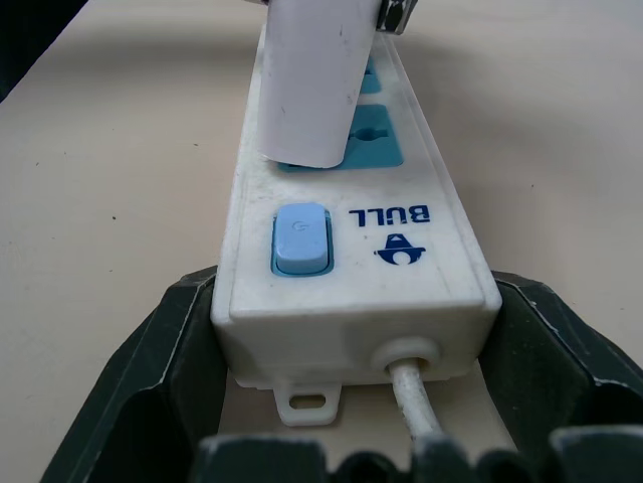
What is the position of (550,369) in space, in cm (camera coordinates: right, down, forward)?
(3.8, 2.1, 6.4)

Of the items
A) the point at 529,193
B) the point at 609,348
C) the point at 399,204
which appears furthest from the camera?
the point at 529,193

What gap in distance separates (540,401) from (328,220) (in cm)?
5.3

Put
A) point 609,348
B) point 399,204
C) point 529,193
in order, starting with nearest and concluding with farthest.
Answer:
point 609,348
point 399,204
point 529,193

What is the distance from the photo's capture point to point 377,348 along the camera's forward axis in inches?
3.16

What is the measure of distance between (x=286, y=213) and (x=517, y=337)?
5.2cm

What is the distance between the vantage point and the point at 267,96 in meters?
0.094

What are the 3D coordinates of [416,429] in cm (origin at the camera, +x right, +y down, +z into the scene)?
(1.9, 3.5, 7.4)

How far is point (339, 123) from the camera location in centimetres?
9.7

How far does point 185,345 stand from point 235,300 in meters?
0.013

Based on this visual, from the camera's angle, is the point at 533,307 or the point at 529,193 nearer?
the point at 533,307

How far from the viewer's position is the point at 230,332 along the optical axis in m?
0.075

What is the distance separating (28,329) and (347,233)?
0.091 m

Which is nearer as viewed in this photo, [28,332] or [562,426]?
[562,426]

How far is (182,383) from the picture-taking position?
0.061 meters

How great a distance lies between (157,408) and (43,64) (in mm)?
245

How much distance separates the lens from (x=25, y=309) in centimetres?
11.1

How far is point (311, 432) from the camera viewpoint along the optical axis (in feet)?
0.309

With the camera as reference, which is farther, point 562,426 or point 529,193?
point 529,193

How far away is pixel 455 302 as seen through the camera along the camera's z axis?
0.073m

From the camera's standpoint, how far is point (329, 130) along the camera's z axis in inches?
3.81

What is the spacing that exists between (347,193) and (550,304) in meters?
0.049

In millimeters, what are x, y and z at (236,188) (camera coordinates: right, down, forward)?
(-20, -13, 100)
